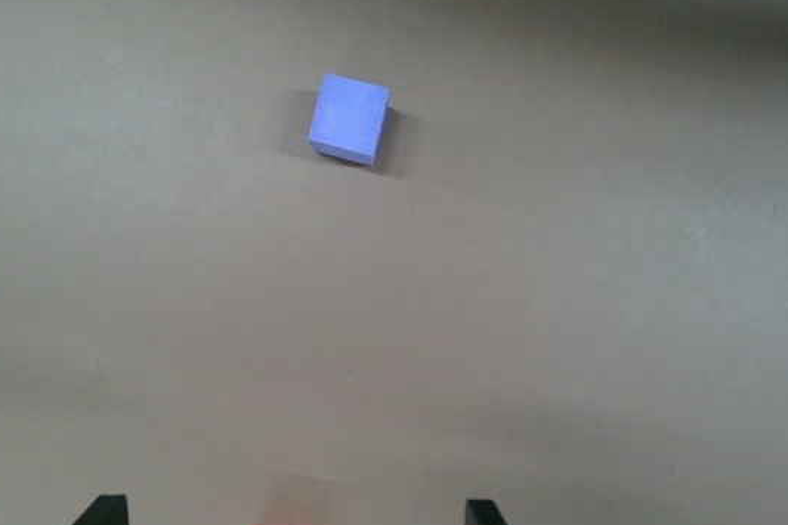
1. What would you say the width of the blue block located at [351, 114] is, in cm? Return JSON.
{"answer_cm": 5.9}
2. For this image, determine the depth of the blue block located at [351, 114]. I need it in cm. Return JSON.
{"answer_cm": 49.9}
